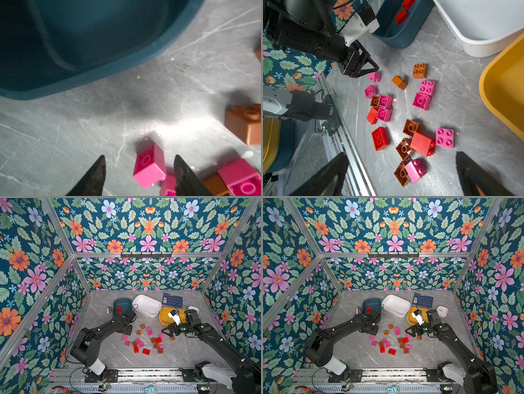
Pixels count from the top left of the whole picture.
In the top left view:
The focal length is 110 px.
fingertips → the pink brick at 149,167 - 2.3cm.
